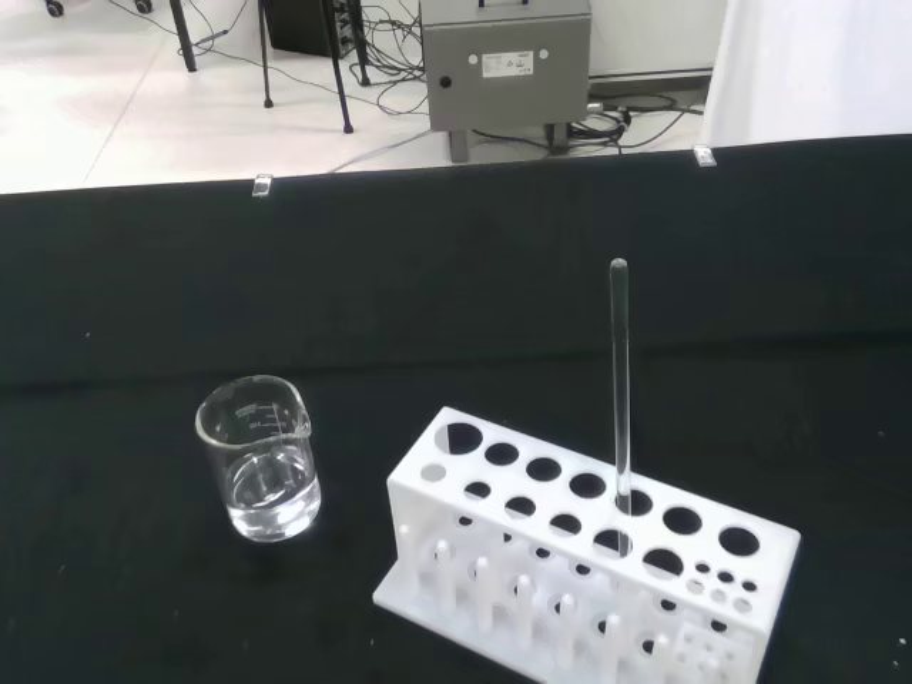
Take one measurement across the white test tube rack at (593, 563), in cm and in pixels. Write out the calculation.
True span ≈ 22.9 cm
Opposite edges: (391, 508), (769, 640)
Span in pixels = sqrt((769 - 391)^2 + (640 - 508)^2) = 400 px
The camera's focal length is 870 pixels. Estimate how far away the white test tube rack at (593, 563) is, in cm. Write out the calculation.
Distance from the camera = focal length * true span / span in pixels = 870 * 22.9 / 400 = 49.8 cm
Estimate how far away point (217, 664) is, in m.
0.534
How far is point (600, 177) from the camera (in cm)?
97.1
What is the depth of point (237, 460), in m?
0.553
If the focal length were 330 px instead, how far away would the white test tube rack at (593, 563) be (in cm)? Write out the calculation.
Distance from the camera = focal length * true span / span in pixels = 330 * 22.9 / 400 = 18.9 cm
